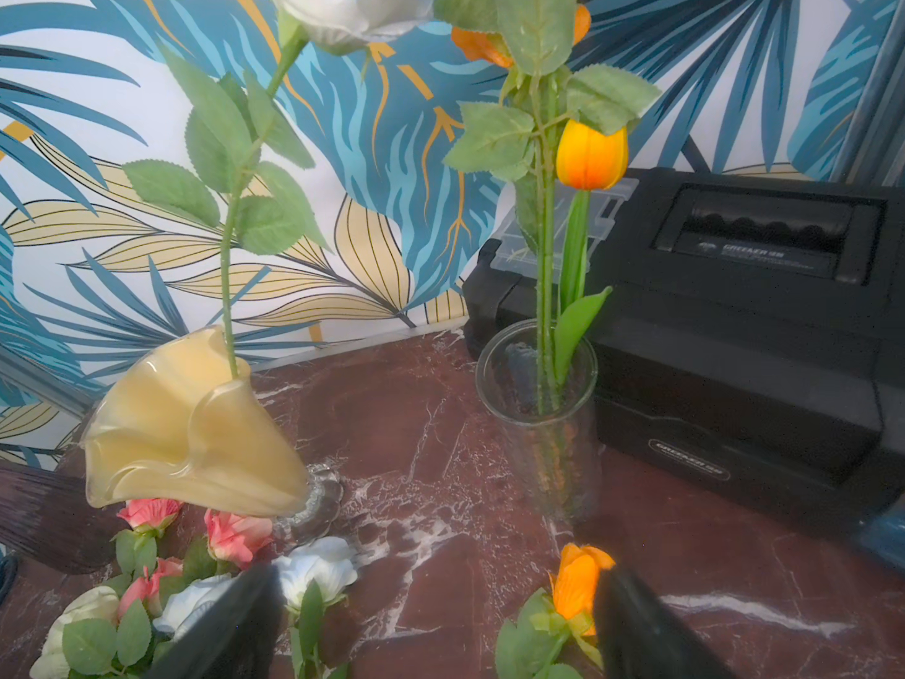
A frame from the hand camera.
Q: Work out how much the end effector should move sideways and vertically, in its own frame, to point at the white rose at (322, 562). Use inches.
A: The alignment correction needed for the white rose at (322, 562) in the gripper's frame is 4.3 inches to the left and 10.4 inches down.
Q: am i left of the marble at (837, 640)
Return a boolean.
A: True
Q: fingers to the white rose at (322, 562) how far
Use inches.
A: The gap is 13.9 inches.
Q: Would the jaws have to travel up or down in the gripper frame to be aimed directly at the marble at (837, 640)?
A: In the gripper frame, the vertical direction toward the marble at (837, 640) is down.
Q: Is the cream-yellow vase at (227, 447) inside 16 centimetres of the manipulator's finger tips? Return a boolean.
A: False
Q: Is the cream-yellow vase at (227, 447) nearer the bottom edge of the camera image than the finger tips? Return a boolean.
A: False.
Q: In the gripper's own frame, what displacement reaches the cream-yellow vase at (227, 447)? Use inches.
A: It's 6.6 inches to the left, 5.0 inches down and 7.9 inches forward.
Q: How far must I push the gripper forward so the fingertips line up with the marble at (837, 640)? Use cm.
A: That'd be 12.0 centimetres.
